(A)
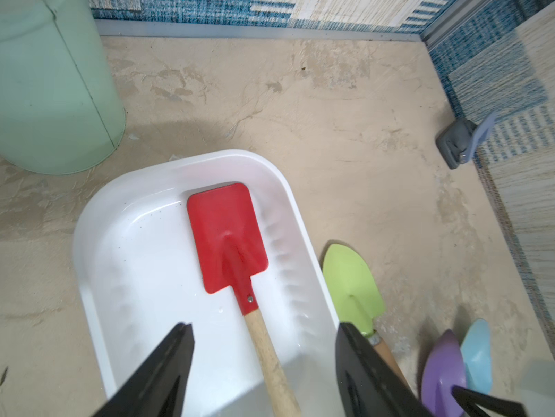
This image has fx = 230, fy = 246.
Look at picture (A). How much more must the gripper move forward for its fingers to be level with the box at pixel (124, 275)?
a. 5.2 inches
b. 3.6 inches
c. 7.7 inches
b

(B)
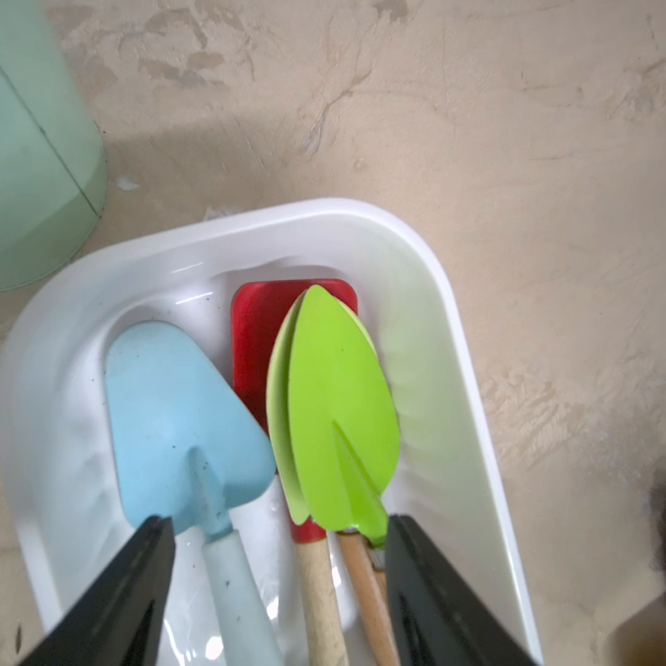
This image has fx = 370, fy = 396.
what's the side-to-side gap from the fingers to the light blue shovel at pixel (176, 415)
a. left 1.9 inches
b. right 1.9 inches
a

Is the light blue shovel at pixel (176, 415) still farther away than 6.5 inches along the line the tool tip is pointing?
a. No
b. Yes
a

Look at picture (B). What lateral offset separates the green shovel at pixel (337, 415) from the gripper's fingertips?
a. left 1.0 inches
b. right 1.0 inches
b

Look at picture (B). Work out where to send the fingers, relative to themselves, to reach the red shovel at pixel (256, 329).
Left 0.5 inches, up 0.3 inches and forward 3.6 inches

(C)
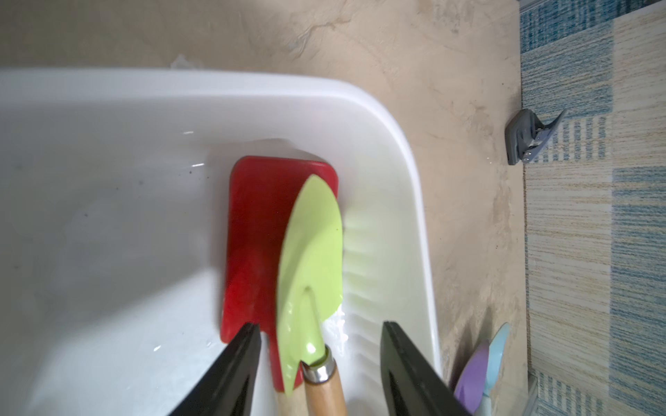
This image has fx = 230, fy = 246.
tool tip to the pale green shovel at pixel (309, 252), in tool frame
Left 0.2 inches, up 0.7 inches and forward 1.0 inches

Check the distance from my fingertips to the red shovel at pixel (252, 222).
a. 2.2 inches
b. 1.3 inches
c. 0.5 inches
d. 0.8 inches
a

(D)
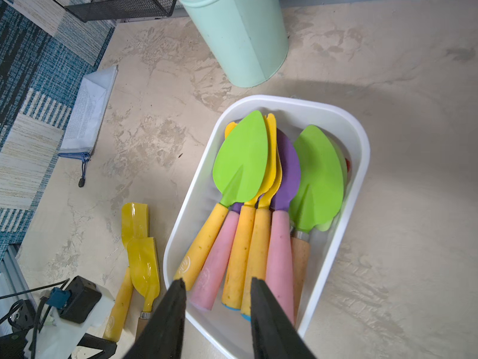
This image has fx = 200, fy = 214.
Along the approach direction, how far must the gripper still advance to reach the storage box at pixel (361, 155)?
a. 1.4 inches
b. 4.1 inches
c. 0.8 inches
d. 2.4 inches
b

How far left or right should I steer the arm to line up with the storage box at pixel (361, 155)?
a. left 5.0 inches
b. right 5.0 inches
b

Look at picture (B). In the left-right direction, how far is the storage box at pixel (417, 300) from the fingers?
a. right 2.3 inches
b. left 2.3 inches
a

